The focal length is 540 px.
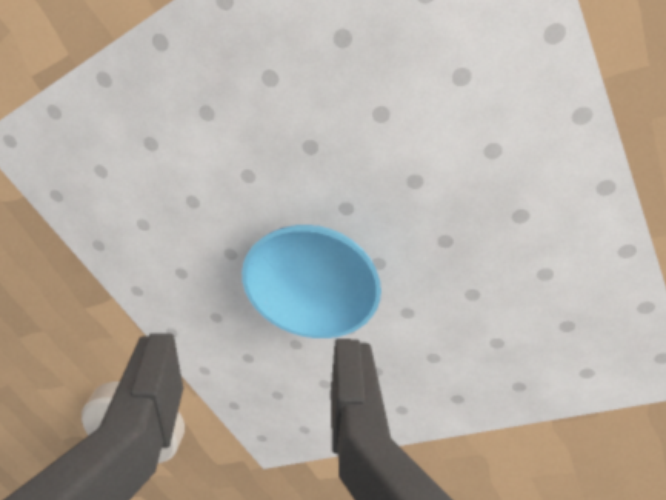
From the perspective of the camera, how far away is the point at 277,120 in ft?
0.973

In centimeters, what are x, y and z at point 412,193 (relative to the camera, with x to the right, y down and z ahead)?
(4.5, -3.3, 31.0)

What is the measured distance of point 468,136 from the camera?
0.940ft

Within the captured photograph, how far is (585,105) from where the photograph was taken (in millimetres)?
270

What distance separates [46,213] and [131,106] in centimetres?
11.4

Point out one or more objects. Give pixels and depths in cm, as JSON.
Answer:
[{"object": "bowl", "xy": [311, 282], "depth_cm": 35.4}]

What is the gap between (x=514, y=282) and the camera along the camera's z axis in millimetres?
335

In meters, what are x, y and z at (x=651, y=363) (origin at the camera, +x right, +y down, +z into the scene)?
(0.200, 0.071, 0.356)

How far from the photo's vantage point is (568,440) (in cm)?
40.9

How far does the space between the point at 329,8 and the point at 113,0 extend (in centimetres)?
11.5

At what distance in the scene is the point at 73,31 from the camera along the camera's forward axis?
0.931 feet

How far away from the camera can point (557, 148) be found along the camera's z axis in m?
0.284

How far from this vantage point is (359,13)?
25.9cm
